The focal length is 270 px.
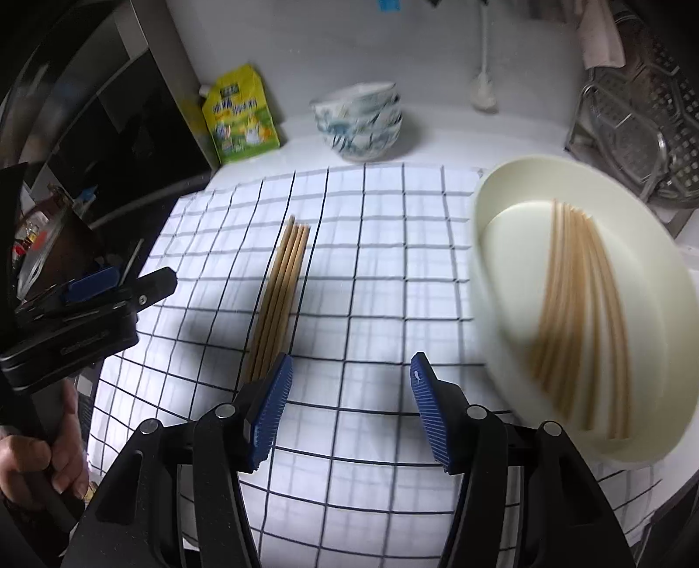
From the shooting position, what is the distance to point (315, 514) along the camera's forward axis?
0.150 m

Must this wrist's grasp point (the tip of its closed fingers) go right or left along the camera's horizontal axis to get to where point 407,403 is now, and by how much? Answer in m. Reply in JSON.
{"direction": "right", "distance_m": 0.041}

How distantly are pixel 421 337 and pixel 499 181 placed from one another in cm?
15.4

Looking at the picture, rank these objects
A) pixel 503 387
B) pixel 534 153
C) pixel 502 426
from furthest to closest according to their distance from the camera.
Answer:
1. pixel 534 153
2. pixel 503 387
3. pixel 502 426

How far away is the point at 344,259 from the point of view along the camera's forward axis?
259mm

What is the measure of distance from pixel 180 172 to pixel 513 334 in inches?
22.53

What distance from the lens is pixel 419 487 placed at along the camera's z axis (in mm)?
152

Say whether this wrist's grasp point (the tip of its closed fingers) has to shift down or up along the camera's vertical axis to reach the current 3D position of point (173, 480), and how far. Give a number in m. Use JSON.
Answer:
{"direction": "down", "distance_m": 0.017}

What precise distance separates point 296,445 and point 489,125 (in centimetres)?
51.6

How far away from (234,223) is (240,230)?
22 millimetres

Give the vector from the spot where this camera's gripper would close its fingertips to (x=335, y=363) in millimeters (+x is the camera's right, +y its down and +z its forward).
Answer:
(-13, 16, 80)

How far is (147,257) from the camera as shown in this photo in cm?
33.5

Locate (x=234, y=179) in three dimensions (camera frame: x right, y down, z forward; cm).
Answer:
(-19.3, -19.6, 38.6)

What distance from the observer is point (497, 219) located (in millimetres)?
225

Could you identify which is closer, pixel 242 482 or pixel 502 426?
pixel 502 426

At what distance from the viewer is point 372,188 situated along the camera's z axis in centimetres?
29.5

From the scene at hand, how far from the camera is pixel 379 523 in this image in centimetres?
14.1

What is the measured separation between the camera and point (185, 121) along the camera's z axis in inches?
12.06

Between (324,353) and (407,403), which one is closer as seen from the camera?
(407,403)

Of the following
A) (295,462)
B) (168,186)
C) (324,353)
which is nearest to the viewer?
(295,462)

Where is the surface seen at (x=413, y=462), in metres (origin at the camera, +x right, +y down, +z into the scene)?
(0.045, 0.117, 0.162)

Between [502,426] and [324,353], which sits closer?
[502,426]

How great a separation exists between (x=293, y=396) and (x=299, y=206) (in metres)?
0.216

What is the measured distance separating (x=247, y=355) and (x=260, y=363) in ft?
0.061

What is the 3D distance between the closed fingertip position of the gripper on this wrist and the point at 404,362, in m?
0.084

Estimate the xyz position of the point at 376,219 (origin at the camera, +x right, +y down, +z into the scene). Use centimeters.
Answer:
(2.8, -8.5, 27.9)

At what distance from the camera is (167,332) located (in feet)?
0.823
